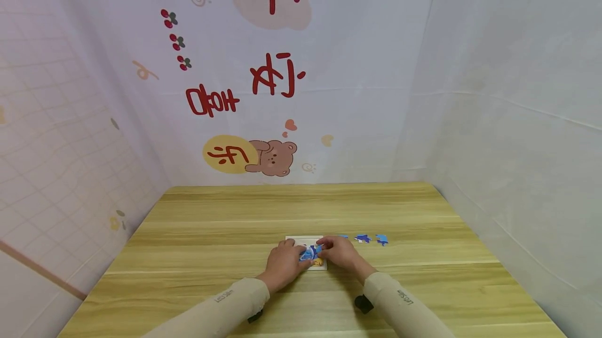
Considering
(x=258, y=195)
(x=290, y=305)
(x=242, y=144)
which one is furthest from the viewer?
(x=258, y=195)

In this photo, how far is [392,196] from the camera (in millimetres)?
776

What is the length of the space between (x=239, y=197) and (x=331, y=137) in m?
0.390

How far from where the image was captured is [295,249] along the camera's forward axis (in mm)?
527

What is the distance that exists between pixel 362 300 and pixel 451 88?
0.663m

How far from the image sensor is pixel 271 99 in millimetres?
612

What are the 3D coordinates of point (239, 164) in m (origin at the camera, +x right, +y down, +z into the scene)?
(-0.219, -0.013, 0.760)

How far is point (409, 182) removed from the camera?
839 mm

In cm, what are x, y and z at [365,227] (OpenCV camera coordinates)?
(19.1, 20.1, 66.6)

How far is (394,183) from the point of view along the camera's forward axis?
2.732 ft

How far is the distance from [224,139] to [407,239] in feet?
2.107

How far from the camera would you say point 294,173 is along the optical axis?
0.813m

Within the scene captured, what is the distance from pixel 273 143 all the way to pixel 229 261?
402mm

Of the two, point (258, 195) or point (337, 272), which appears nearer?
point (337, 272)

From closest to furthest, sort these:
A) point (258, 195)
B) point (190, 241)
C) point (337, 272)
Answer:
point (337, 272)
point (190, 241)
point (258, 195)

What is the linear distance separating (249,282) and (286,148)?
0.456 m

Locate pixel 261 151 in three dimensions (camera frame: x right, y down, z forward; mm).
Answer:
(-136, -62, 727)

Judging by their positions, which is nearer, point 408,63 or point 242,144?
point 408,63

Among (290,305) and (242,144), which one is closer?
(290,305)

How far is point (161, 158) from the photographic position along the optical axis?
706mm

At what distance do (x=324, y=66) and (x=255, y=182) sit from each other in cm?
49.4

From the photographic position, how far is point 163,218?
0.683 m

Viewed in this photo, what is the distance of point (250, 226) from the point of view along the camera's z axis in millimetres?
663
